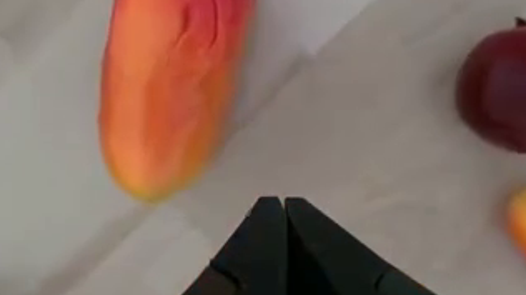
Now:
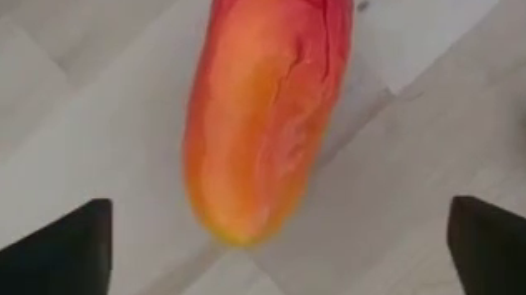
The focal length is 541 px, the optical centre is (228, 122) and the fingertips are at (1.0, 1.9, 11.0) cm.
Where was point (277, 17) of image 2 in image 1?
out of view
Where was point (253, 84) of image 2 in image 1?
[148, 52]
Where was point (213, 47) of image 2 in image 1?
[116, 19]
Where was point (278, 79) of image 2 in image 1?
[168, 46]
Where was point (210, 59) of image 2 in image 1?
[114, 30]
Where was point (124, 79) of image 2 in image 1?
[62, 50]
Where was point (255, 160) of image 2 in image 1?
[156, 122]
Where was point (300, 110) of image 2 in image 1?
[192, 75]
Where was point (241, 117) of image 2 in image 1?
[139, 83]
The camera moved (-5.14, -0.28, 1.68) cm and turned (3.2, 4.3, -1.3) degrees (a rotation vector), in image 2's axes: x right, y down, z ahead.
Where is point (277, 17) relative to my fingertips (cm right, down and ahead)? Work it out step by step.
Same point in image 1: out of view, so can't triangulate
Depth by eye ≈ 17.6 cm
Right of the camera = (x - centre x) * depth / focal length = (277 - 228) * 17.6 / 541 = 1.6 cm
Down from the camera = (y - centre y) * depth / focal length = (17 - 122) * 17.6 / 541 = -3.4 cm
Offset = (right, down, depth) - fingertips = (1.6, -3.4, 17.6) - (1.0, 1.9, 11.0) = (0.6, -5.3, 6.6) cm
Between the fingers? no
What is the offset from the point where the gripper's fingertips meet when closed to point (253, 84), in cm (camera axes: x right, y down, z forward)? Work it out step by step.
Same point in image 1: (148, 52)
Lens distortion: small
Without the rotation = (148, 52) rotated by (-3.2, -4.3, 1.3) degrees = (108, 80)
Shift in x = 108 - 253 = -145 px
Pixels from centre = 108 - 228 = -120 px
Depth = (focal length * move right - pixels from centre * move ahead) / shift = (541 * (-5.14) - (-120) * 1.68) / (-145) = (-2780.74 - (-201.6)) / (-145) = -2579.14 / (-145) = 17.8 cm
Right of the camera = (x - centre x) * depth / focal length = (253 - 228) * 17.8 / 541 = 0.8 cm
Down from the camera = (y - centre y) * depth / focal length = (84 - 122) * 17.8 / 541 = -1.3 cm
Offset = (right, down, depth) - fingertips = (0.8, -1.3, 17.8) - (1.0, 1.9, 11.0) = (-0.2, -3.2, 6.8) cm
Between the fingers? no
